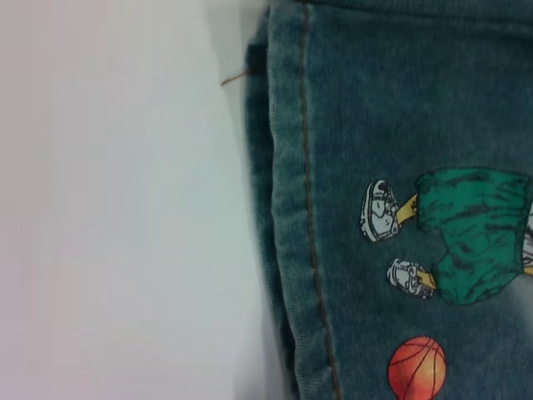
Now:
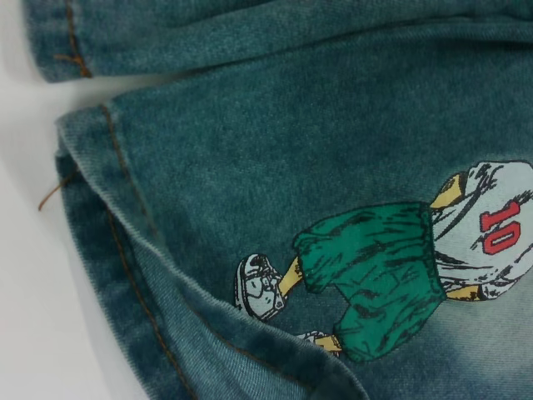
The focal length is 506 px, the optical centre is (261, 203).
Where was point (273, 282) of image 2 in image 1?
[393, 209]
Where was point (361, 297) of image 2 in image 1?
[457, 248]
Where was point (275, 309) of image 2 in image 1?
[391, 232]
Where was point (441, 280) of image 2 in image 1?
[523, 254]
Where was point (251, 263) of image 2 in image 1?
[379, 187]
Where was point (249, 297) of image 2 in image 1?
[373, 214]
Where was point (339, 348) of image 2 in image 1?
[434, 286]
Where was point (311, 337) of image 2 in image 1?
[413, 267]
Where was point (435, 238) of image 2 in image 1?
[530, 214]
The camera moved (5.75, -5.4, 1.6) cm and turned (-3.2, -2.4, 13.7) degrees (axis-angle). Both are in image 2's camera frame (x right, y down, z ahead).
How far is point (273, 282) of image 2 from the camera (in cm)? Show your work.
In image 1: (393, 209)
Lens distortion: small
Without the rotation = (393, 209) rotated by (3.2, 2.4, -13.7) degrees = (410, 146)
Shift in x = 410 − 273 = 137 px
Pixels from centre = 410 − 261 = 149 px
Depth = (focal length × move right − pixels from centre × move ahead) / shift = (506 × 5.75 − 149 × 1.6) / 137 = (2909.5 − 238.4) / 137 = 2671.1 / 137 = 19.5 cm
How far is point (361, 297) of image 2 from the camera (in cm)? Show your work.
In image 1: (457, 248)
Lens distortion: small
Without the rotation = (457, 248) rotated by (3.2, 2.4, -13.7) degrees = (483, 169)
Shift in y = 169 − 297 = -128 px
Pixels from centre = 169 − 203 = -34 px
Depth = (focal length × move down − pixels from centre × move ahead) / shift = (506 × (-5.4) − (-34) × 1.6) / (-128) = (-2732.4 − (-54.4)) / (-128) = -2678 / (-128) = 20.9 cm
